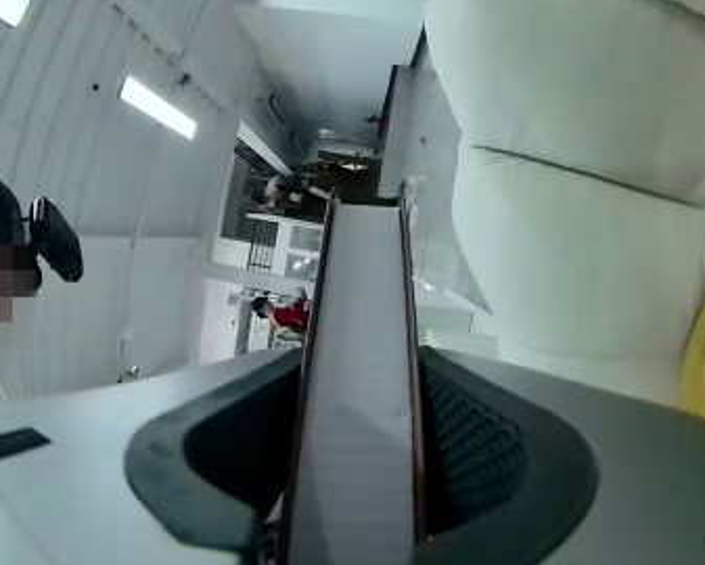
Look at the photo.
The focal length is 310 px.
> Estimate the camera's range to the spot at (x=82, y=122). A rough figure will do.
About 1.9 m.
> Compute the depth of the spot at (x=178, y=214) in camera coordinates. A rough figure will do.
About 3.9 m.
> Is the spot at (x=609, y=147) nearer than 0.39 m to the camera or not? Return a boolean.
True
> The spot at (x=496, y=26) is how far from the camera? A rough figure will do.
About 0.2 m.
